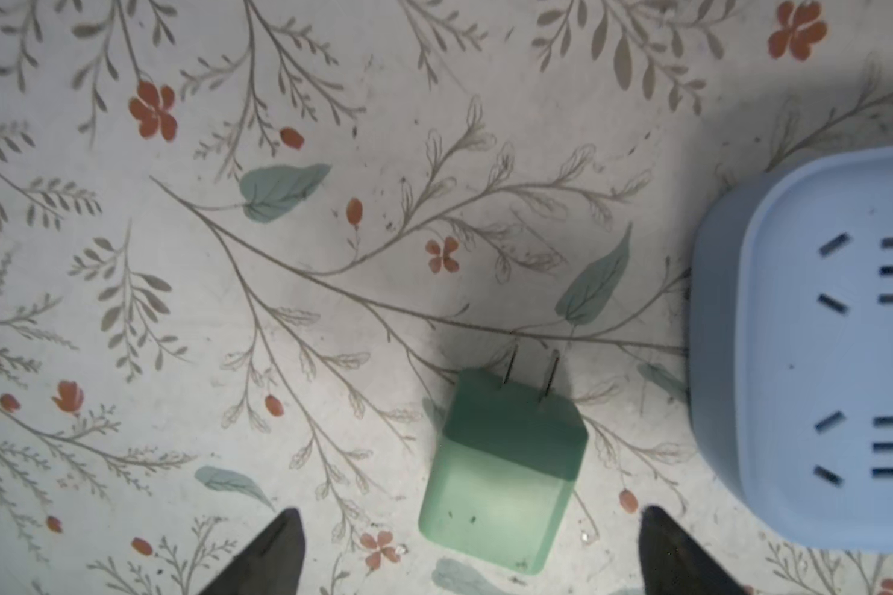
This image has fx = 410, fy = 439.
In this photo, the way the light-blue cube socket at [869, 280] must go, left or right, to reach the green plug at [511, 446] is left.
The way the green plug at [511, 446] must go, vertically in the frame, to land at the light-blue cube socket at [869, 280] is up.
